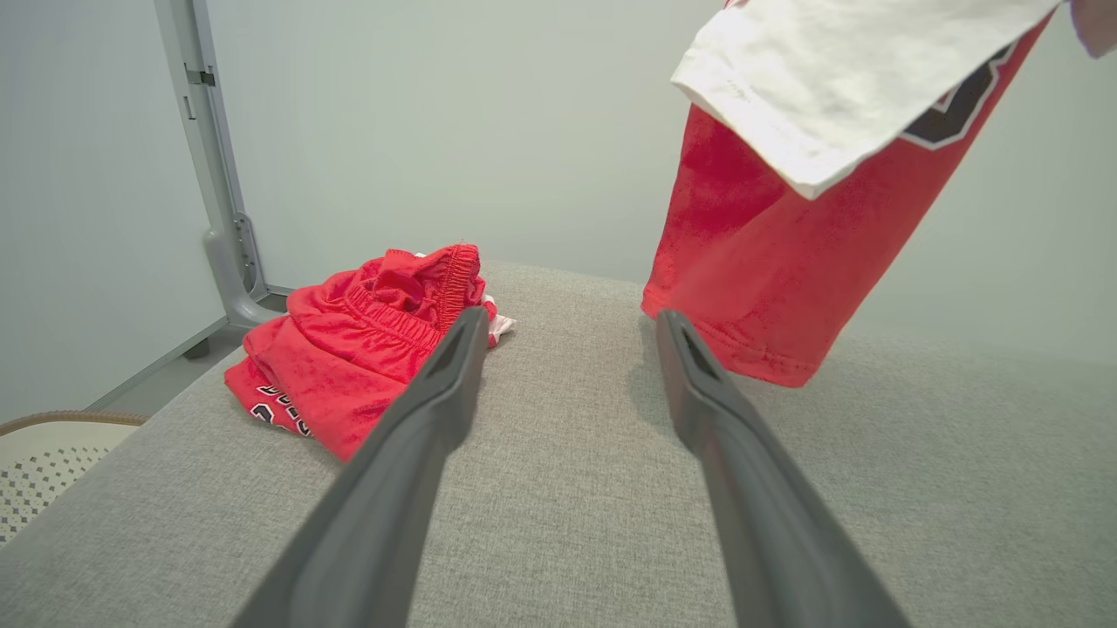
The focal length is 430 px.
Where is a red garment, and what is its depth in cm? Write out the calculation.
Position in the image: (339, 354)
Opposite edges: (275, 424), (418, 256)
Size in pixels = √((418 − 275)² + (424 − 256)²) = 221 px
Actual size ≈ 13.2 cm
Depth = focal length × actual size / size in pixels = 430 × 13.2 / 221 = 25.7 cm
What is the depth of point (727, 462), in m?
0.07
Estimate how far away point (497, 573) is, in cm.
19.3
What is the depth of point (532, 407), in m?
0.28
